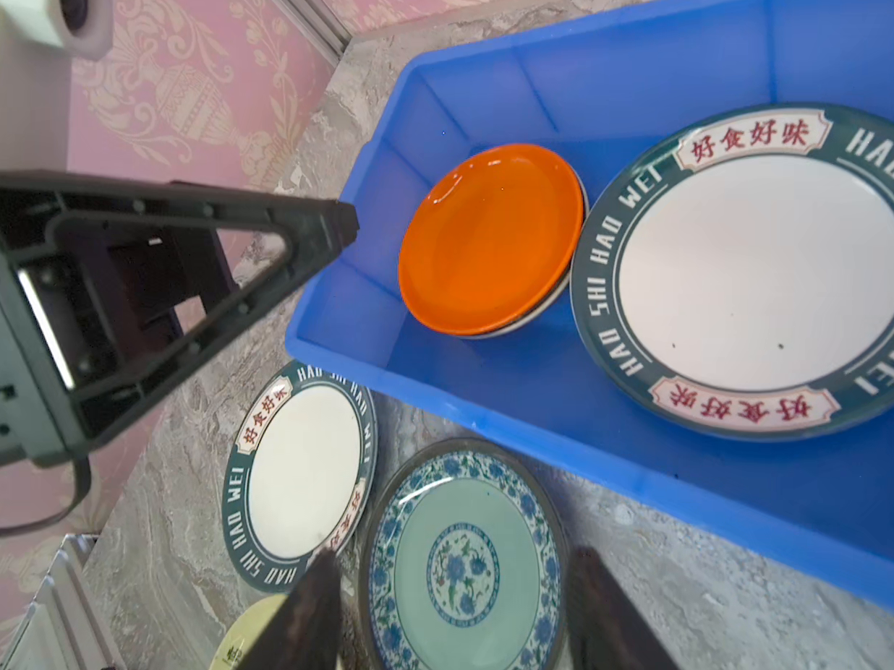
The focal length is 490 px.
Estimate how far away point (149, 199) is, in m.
0.12
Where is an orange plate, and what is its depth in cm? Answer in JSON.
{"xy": [487, 247], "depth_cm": 36.9}
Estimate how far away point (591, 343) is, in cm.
28.6
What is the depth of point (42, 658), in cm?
53.4
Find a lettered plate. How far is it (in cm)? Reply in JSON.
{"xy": [777, 265], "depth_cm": 26.0}
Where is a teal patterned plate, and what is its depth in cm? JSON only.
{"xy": [458, 590], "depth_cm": 30.6}
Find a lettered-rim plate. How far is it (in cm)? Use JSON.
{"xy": [840, 136], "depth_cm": 25.7}
